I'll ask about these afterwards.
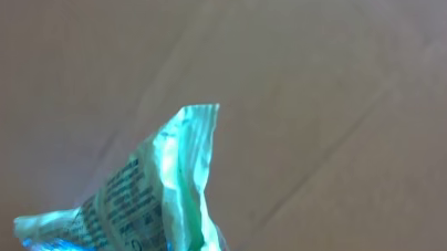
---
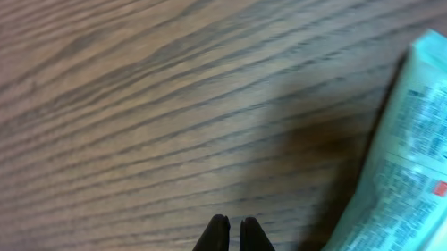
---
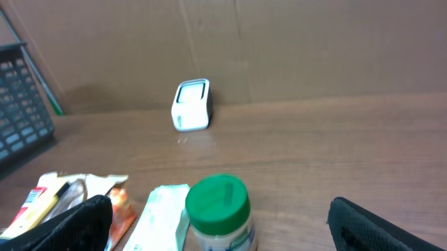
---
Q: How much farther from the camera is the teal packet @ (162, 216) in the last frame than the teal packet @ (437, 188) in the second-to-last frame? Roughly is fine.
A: 208 mm
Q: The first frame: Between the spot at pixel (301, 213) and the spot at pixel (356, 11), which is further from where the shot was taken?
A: the spot at pixel (301, 213)
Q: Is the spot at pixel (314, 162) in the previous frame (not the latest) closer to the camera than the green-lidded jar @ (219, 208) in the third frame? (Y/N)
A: Y
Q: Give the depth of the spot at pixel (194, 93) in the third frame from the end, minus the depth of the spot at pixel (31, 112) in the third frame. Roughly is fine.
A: -325 mm
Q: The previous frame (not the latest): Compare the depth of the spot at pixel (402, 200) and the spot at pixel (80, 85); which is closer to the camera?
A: the spot at pixel (402, 200)
